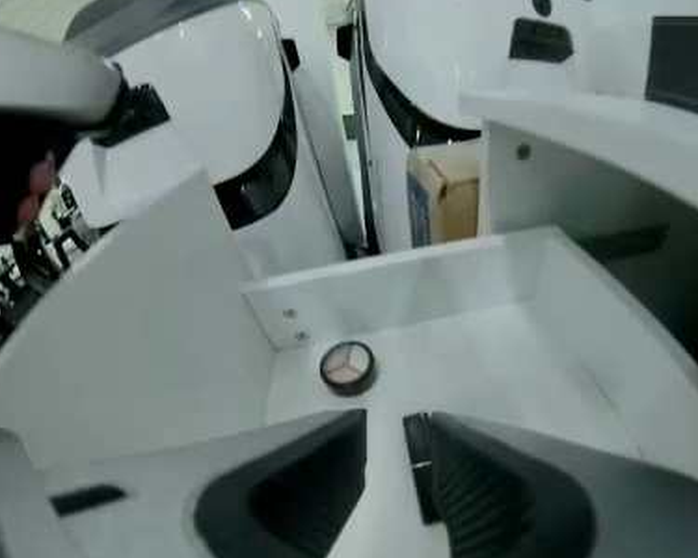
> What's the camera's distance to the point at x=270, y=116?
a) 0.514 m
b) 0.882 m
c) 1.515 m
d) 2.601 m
a
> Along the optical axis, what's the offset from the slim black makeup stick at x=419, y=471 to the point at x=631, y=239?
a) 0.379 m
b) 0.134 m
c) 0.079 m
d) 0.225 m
c
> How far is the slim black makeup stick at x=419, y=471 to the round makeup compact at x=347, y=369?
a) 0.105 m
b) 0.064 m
a
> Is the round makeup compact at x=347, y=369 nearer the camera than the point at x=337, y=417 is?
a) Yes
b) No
b
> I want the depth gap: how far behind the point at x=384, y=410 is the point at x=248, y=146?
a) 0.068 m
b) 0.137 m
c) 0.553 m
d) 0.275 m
d
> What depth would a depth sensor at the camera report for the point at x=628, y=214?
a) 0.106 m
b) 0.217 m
b
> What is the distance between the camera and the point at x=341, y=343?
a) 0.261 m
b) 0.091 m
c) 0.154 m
a
